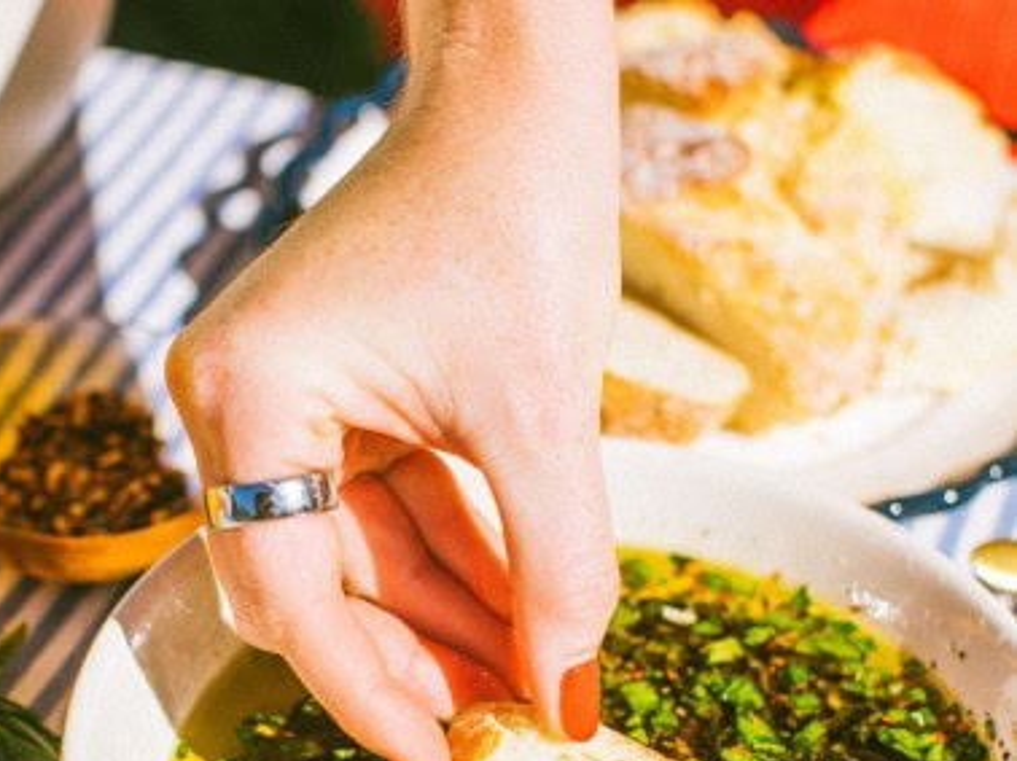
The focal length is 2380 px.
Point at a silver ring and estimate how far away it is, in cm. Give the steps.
Position in the image: (270, 501)
Opposite edges: (205, 509), (334, 490)
Size in the image = √((334 - 205)² + (509 - 490)²) = 130 px
Physical size ≈ 1.9 cm
Depth = focal length · physical size / size in the image = 2380 · 1.9 / 130 = 34.8 cm
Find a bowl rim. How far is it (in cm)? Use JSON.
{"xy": [14, 533], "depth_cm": 41.8}
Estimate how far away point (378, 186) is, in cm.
34.9
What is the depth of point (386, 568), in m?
0.399
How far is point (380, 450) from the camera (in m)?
0.398
